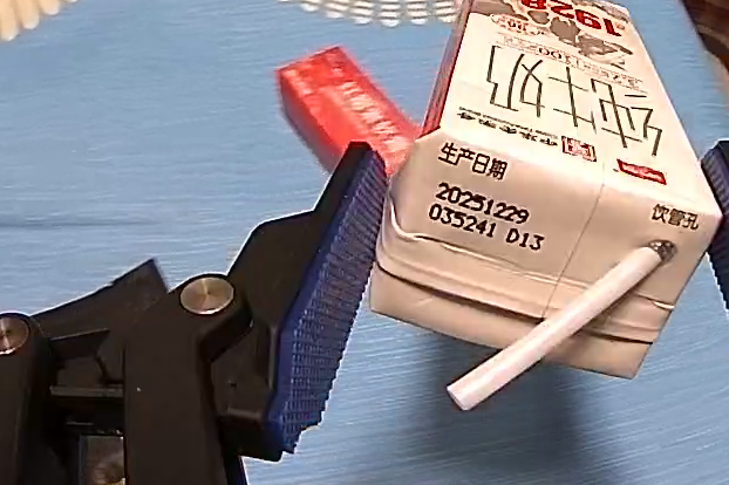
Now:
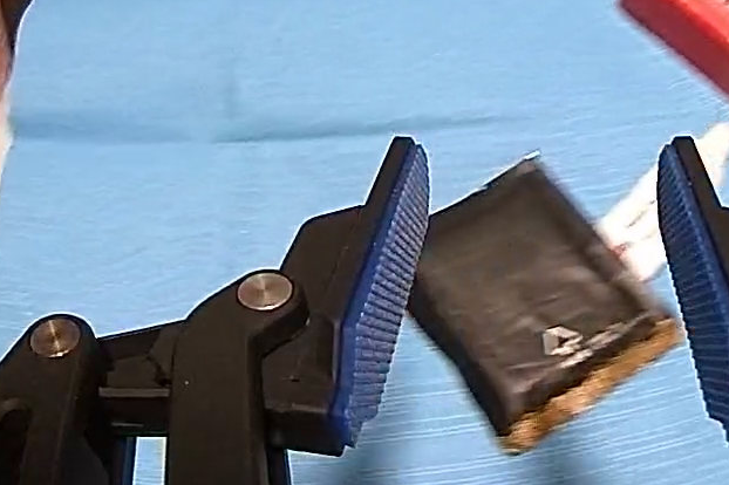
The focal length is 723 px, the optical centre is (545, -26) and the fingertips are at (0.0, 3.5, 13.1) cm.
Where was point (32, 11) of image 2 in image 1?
out of view
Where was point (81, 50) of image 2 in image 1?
out of view
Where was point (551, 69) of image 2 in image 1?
[199, 174]
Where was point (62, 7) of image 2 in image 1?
out of view
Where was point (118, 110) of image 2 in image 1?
out of view
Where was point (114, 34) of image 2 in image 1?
out of view
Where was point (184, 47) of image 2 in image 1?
out of view
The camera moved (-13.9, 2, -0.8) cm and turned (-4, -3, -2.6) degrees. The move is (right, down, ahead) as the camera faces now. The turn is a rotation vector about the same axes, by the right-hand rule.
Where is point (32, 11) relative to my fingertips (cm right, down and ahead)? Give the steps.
Same point in image 1: out of view, so can't triangulate
Estimated depth ~ 24.4 cm
Right of the camera ~ -21.3 cm
Down from the camera ~ 1.5 cm
From the fingertips = (right, down, depth) - fingertips = (-21.3, 1.5, 24.4) - (0.0, 3.5, 13.1) = (-21.3, -2.0, 11.3) cm
If I closed now, would that point be between the fingertips? no
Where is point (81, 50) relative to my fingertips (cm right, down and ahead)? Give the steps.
Same point in image 1: out of view, so can't triangulate
Estimated depth ~ 24.0 cm
Right of the camera ~ -18.2 cm
Down from the camera ~ 3.0 cm
From the fingertips = (right, down, depth) - fingertips = (-18.2, 3.0, 24.0) - (0.0, 3.5, 13.1) = (-18.2, -0.5, 10.9) cm
If I closed now, would that point be between the fingertips? no
